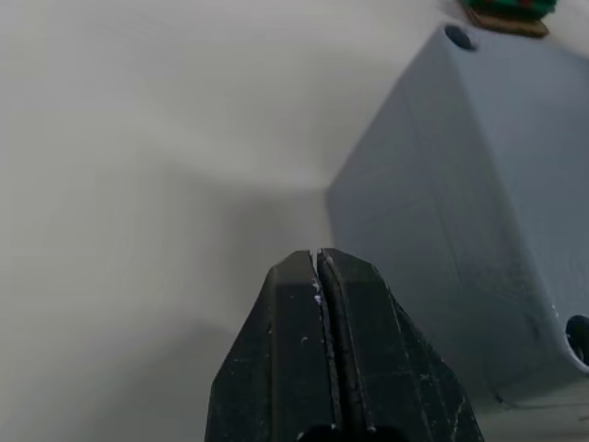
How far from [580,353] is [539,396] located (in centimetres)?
1.1

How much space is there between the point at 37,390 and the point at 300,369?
5.6 cm

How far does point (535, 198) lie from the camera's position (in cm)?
9.1

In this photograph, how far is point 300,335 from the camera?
0.222ft

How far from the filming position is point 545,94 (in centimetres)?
11.1

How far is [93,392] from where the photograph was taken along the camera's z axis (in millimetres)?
94

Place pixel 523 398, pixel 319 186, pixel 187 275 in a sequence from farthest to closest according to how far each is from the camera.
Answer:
pixel 319 186, pixel 187 275, pixel 523 398

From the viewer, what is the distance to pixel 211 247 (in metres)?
0.120

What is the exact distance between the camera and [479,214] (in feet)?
0.307

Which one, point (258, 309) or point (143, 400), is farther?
point (143, 400)

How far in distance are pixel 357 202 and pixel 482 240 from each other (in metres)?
0.041

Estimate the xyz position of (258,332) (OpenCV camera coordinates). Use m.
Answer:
(-0.005, 0.015, 0.071)

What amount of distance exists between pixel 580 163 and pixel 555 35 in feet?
0.690

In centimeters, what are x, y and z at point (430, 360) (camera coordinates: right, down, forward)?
(1.7, 1.8, 6.8)

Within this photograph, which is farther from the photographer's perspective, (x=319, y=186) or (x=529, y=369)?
(x=319, y=186)

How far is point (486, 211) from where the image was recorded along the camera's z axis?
0.092 m

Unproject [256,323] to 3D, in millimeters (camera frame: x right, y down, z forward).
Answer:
(-5, 14, 73)

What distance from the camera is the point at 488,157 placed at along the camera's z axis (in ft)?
0.308

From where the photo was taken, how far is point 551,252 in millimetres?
86

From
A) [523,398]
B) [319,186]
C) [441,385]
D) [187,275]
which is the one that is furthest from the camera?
[319,186]

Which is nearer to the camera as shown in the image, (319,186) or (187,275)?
(187,275)

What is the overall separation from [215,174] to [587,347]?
8.9 centimetres
